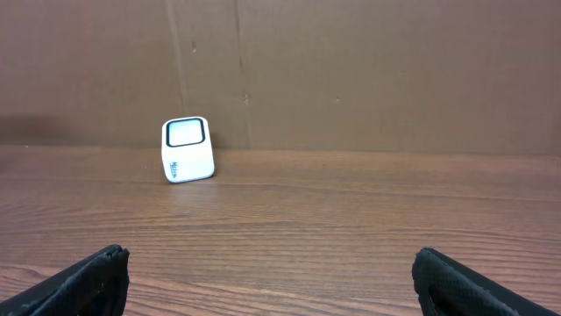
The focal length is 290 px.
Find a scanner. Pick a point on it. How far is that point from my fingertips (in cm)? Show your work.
Where the fingertips would meet: pixel (277, 261), depth ≈ 9.5 cm
Scanner: pixel (187, 149), depth ≈ 52.0 cm
Forward = object depth - fingertip depth = 52.0 - 9.5 = 42.5 cm
Right of the fingertips ≈ -16.6 cm
Down from the fingertips ≈ -4.8 cm
Distance = sqrt(forward^2 + right^2 + down^2) = sqrt(42.5^2 + (-16.6)^2 + (-4.8)^2) = 45.9 cm
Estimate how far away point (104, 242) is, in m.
0.388
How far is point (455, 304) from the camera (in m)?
0.074
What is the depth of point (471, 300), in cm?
6.8
